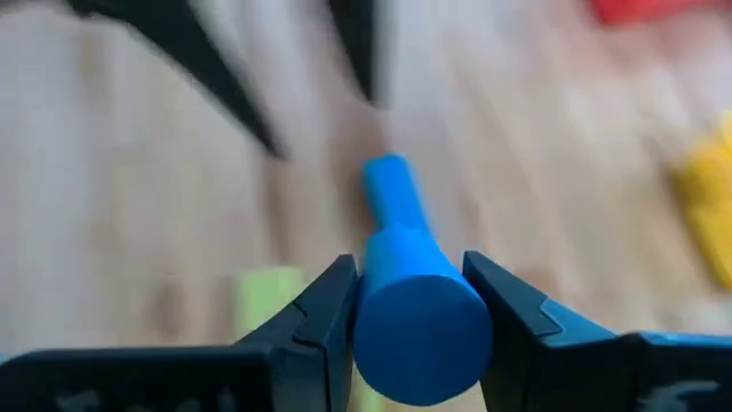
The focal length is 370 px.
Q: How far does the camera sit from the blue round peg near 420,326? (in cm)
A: 7.6 centimetres.
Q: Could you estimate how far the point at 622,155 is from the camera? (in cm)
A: 25.6 centimetres.
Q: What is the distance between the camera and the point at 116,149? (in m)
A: 0.233 metres.
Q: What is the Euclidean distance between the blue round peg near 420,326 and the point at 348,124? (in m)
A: 0.191 metres.
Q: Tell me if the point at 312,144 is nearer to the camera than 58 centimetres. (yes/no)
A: Yes.
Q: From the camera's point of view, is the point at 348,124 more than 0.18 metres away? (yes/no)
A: Yes.
